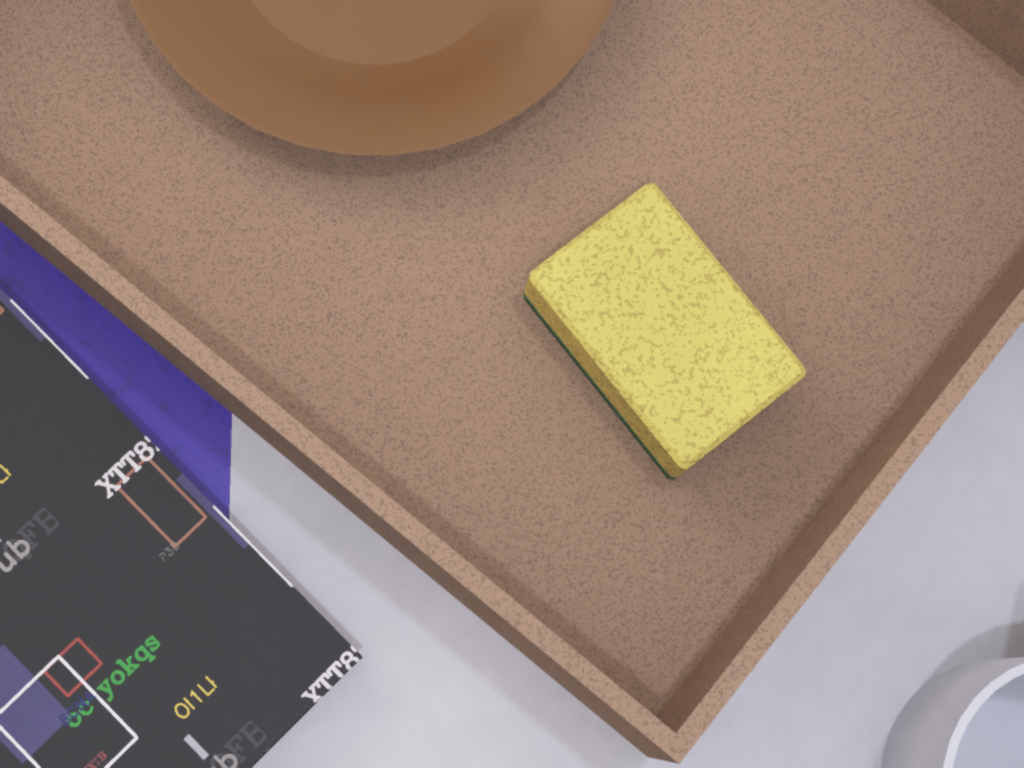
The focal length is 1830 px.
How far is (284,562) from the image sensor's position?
658 millimetres

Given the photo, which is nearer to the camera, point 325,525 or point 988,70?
point 325,525

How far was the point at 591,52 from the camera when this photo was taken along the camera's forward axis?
0.69 meters

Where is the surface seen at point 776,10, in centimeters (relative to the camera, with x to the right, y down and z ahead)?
(10.2, -14.4, 70.3)

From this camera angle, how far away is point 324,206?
0.68 m

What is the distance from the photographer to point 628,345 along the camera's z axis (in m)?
0.64

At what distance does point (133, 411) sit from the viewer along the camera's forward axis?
66.7 cm

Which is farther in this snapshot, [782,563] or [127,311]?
[782,563]

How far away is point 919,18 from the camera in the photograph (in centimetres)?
70.6

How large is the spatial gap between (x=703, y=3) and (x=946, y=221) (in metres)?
0.12

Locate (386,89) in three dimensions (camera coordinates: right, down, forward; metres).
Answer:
(-0.047, -0.109, 0.679)

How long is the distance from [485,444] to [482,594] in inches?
3.66

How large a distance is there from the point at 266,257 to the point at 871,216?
0.747ft

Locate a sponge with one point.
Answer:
[661,330]

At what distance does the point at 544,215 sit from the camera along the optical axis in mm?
683

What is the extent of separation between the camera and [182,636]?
24.78 inches

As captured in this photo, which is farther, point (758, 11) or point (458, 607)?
point (758, 11)

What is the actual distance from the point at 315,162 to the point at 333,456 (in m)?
0.14
